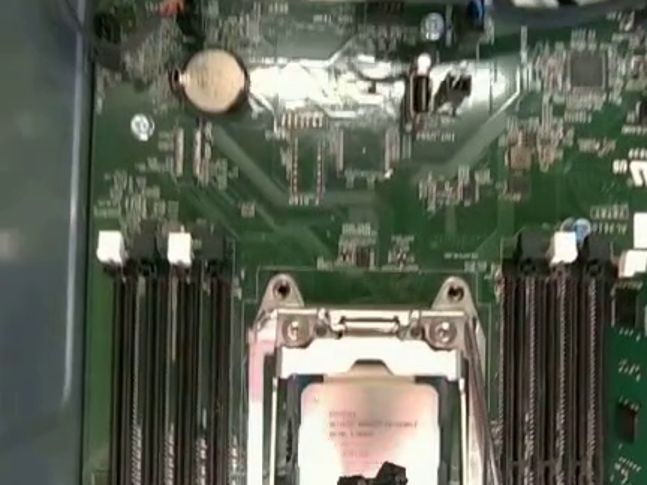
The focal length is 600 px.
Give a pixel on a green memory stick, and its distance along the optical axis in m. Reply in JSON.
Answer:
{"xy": [629, 436], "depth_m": 0.173}

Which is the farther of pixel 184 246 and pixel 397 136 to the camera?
pixel 397 136

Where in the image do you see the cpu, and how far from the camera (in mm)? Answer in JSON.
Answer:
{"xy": [364, 433], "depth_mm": 183}

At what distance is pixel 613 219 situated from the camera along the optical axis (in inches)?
7.70

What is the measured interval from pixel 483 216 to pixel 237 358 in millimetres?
92

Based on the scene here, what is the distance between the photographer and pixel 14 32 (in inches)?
5.99

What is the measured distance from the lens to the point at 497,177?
0.196 m

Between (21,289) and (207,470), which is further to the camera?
(207,470)

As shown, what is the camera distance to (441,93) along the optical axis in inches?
7.65

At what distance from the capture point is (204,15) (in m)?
0.198

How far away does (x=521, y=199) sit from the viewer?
0.641 ft

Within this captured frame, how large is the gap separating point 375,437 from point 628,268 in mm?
92

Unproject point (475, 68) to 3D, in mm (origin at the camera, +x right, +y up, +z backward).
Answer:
(51, 58, -198)

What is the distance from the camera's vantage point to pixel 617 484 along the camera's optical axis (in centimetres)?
17.9

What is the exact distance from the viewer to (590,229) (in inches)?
7.55

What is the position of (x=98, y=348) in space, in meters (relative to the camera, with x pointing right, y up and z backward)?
(-0.072, -0.034, -0.189)

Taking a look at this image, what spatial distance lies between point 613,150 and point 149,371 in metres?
0.169

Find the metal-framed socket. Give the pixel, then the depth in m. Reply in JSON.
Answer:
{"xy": [364, 327], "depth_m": 0.188}

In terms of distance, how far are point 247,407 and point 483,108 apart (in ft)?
0.409
